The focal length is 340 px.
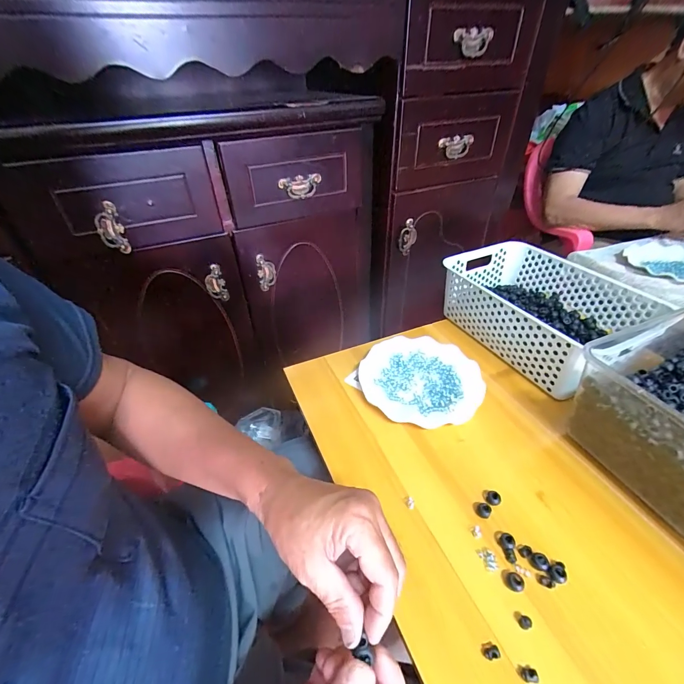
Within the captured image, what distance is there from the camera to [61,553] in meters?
0.190

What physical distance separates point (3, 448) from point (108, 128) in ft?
1.761

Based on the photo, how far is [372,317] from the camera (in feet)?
3.316

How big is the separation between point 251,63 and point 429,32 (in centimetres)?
31.4

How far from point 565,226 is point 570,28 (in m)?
0.588

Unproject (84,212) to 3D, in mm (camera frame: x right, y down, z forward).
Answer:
(-427, -215, 564)

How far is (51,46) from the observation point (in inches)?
17.32

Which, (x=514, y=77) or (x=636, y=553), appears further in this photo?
(x=514, y=77)

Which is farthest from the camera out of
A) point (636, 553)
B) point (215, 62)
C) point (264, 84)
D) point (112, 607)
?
point (264, 84)

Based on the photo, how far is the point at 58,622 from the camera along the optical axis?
0.605 ft

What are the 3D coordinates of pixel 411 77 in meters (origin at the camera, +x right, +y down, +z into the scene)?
(0.128, -0.491, 0.632)

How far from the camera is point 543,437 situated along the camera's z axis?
471 millimetres

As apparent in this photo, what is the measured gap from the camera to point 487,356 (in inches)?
23.12

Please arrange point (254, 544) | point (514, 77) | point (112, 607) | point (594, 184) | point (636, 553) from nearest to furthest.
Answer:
point (112, 607), point (636, 553), point (254, 544), point (514, 77), point (594, 184)

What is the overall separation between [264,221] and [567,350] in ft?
1.949

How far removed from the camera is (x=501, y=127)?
0.764 meters

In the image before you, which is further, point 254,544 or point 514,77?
point 514,77

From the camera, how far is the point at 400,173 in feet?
2.387

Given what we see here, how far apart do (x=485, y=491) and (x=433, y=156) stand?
66.3 cm

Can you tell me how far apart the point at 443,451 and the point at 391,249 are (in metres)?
0.557

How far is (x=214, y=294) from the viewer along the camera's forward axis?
757mm

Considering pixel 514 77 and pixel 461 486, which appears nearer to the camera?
pixel 461 486

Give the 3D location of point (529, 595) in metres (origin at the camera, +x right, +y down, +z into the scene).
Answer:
(0.179, 0.241, 0.324)
